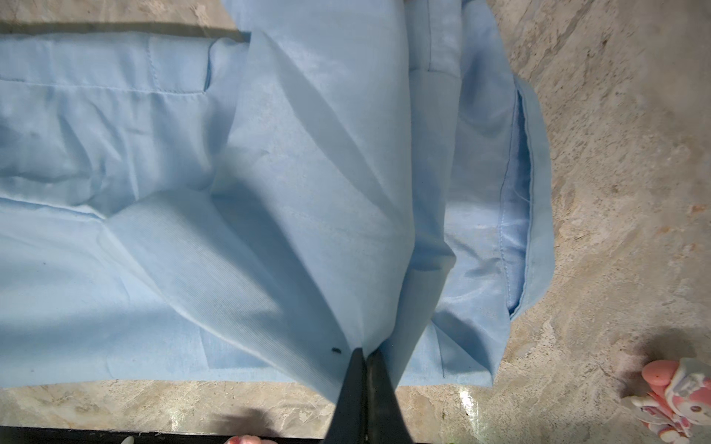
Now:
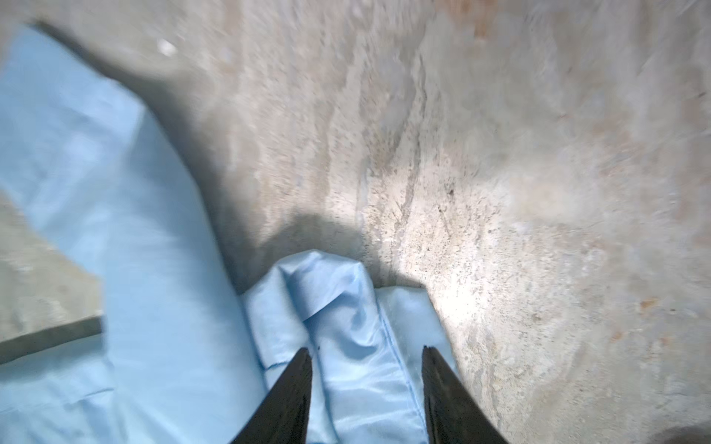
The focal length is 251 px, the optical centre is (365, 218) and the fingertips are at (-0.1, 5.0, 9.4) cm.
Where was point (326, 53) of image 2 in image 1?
out of view
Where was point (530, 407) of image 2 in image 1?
[572, 272]
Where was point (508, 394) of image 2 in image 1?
[561, 254]
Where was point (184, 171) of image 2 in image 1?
out of view
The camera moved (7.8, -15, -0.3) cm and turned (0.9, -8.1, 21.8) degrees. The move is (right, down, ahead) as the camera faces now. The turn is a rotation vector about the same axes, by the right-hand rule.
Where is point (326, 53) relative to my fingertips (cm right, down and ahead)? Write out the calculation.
Same point in image 1: out of view, so can't triangulate
Depth by eye: about 14.3 cm
Right of the camera: about -2.2 cm
Down from the camera: about -8.9 cm
Offset = (right, down, depth) - fingertips = (-2.2, -8.9, 14.3) - (-0.1, 5.0, 9.4) = (-2.1, -13.9, 4.9) cm
Between the fingers? no
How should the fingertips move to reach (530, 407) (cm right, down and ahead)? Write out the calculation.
Same point in image 1: (572, 272)
Lens distortion: small
With the camera's turn undone = (572, 272) rotated by (-0.9, 8.1, -21.8) degrees = (647, 184)
Disparity in y = 184 - 407 = -223 px
Pixels from centre = 184 - 218 = -34 px
Depth = (focal length * move down - pixels from centre * move ahead) / disparity = (251 * (-15) - (-34) * (-0.3)) / (-223) = (-3765 - 10.2) / (-223) = -3775.2 / (-223) = 16.9 cm
Right of the camera: about 11.1 cm
Down from the camera: about 12.0 cm
Offset = (right, down, depth) - fingertips = (11.1, 12.0, 16.9) - (-0.1, 5.0, 9.4) = (11.2, 7.0, 7.5) cm
Between the fingers? no
